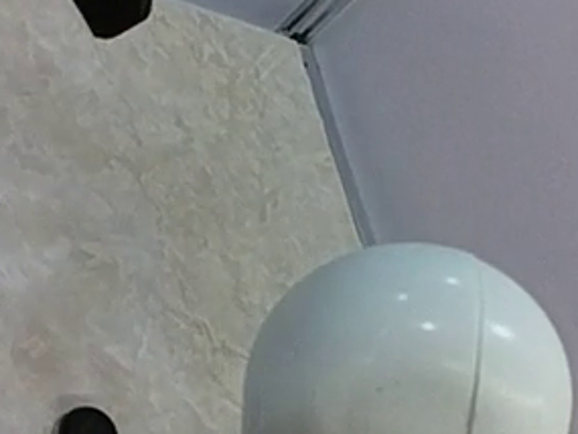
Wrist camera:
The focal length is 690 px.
Looking at this photo, is the spot at (67, 274) or the spot at (347, 145) farther from where the picture was taken?
The spot at (347, 145).
dist the spot at (185, 272) to the spot at (453, 138)? Report lengths in centimeters.
30.8 cm.
what's the real distance the spot at (347, 145) to the spot at (435, 165)
Report lengths in centimeters.
13.0 cm.
